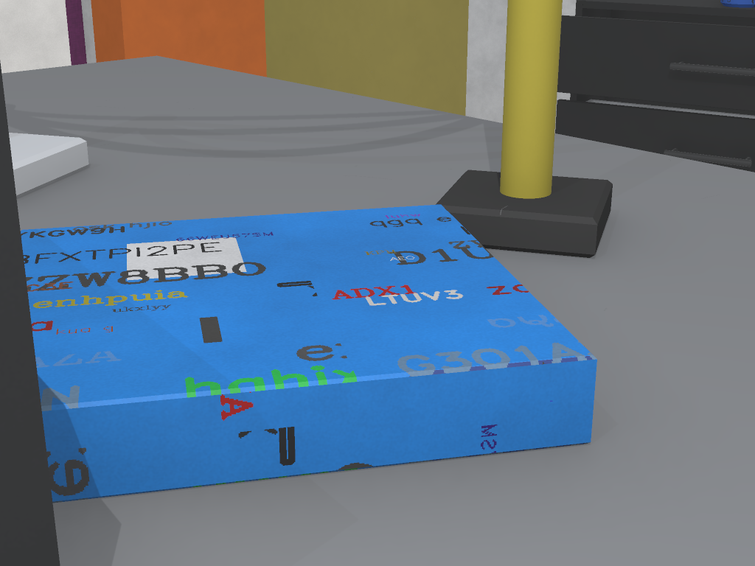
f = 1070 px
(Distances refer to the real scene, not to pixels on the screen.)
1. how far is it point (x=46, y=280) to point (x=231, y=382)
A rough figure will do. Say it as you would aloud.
three inches
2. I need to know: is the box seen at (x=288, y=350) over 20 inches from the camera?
nope
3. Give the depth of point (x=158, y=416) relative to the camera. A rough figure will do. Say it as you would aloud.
nine inches
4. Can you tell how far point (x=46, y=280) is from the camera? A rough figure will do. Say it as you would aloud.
eleven inches
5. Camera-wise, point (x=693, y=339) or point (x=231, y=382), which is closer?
point (x=231, y=382)
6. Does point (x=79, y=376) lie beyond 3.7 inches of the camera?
yep
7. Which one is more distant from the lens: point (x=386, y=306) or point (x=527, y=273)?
point (x=527, y=273)
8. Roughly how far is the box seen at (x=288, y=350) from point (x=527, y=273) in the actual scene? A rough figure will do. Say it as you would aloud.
five inches
